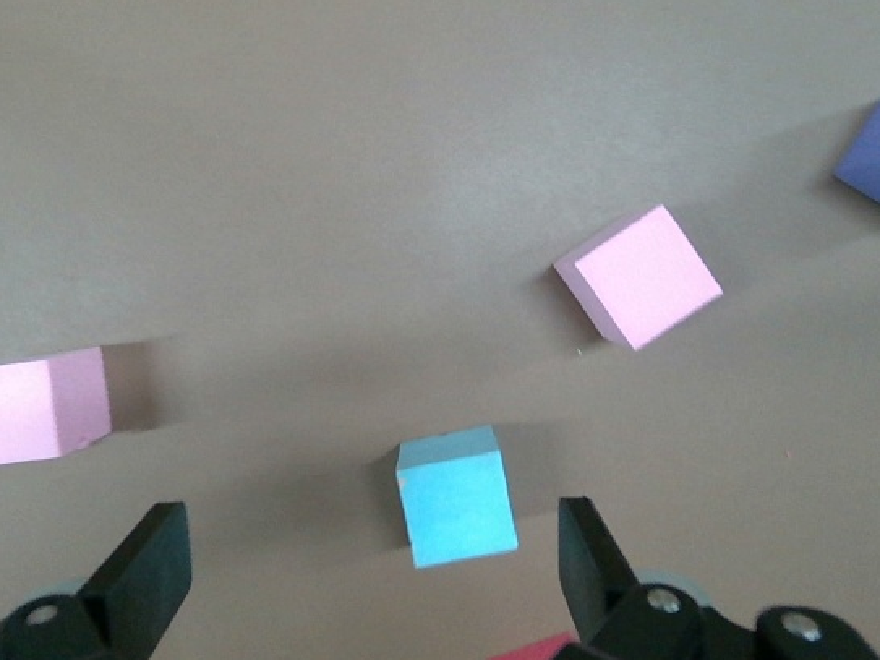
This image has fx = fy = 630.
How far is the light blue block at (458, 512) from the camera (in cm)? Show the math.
Physical span ≈ 7.4 cm
Edges: (443, 436), (467, 558)
Span in pixels = sqrt((467 - 443)^2 + (558 - 436)^2) = 124 px
Distance = focal length * physical span / span in pixels = 630 * 7.4 / 124 = 37.6 cm
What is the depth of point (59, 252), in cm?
42.7
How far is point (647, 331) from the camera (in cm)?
35.1
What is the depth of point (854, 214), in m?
0.40
